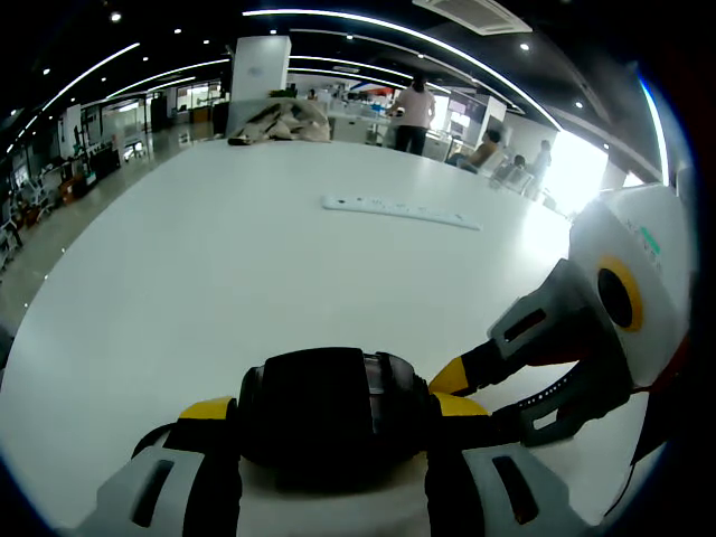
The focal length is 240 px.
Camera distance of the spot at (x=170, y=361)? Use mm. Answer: Approximately 137 mm.
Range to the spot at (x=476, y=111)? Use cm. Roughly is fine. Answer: Approximately 249 cm.
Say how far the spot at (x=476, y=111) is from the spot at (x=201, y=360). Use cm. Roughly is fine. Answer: Approximately 415 cm.
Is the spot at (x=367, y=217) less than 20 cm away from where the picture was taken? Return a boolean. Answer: False
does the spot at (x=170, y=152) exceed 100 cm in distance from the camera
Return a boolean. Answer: True
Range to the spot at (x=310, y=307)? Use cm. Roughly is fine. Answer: Approximately 20 cm.
